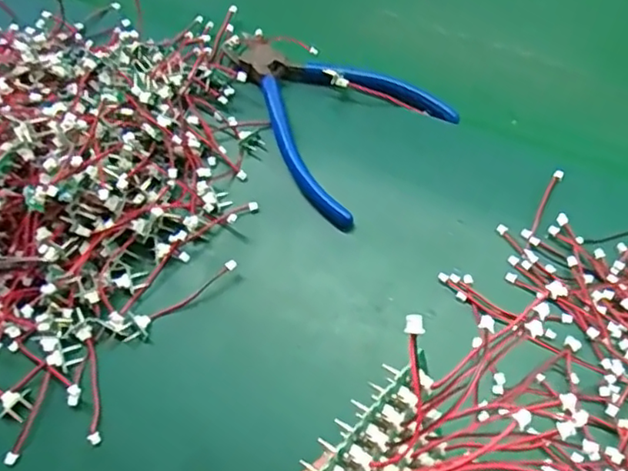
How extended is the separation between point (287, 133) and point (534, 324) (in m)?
0.206

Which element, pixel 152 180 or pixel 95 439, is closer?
pixel 95 439

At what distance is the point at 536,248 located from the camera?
309mm

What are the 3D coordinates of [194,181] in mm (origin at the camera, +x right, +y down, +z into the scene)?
(-66, -30, 350)

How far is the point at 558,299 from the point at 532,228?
0.041m

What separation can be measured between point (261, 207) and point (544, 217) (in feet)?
0.507

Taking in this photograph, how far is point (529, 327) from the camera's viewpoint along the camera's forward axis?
18.2 cm

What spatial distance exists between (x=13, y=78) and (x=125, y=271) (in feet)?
0.389

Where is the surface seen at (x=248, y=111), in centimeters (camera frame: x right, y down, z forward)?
(-4.0, -7.5, 37.9)

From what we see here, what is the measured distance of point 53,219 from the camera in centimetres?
32.4

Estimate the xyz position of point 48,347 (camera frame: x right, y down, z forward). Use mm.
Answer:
(-130, 55, 312)

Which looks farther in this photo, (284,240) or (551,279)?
(284,240)

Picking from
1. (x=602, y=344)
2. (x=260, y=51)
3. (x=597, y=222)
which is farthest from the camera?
(x=260, y=51)

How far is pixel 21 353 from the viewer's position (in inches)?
12.74

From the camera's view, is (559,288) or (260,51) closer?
(559,288)

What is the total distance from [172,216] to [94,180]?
0.042 meters

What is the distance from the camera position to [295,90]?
1.258ft

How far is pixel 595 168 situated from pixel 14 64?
1.063ft

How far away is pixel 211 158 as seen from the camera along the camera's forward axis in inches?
14.33

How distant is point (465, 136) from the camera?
14.11 inches

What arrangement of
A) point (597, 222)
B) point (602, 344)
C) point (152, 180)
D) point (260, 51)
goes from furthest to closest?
point (260, 51), point (152, 180), point (597, 222), point (602, 344)

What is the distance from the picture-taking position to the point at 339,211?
32.5cm

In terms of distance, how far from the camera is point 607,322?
285 mm
